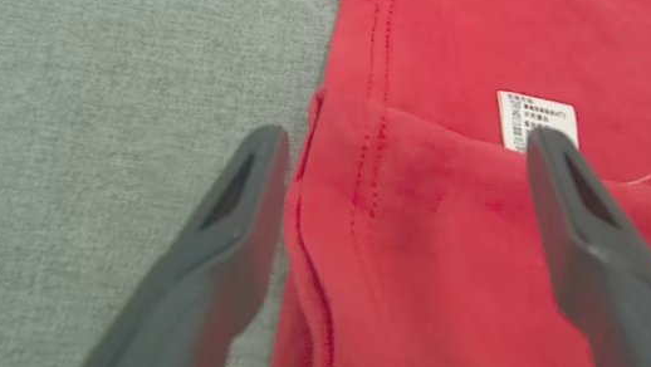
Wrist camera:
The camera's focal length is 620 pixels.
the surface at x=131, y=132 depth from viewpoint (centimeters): 15.5
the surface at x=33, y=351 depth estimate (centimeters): 12.9
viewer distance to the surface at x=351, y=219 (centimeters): 14.6
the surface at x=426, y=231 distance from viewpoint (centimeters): 15.0
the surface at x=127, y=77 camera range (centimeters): 16.2
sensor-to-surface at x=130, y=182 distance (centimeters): 14.9
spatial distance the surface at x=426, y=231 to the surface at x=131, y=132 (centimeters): 7.7
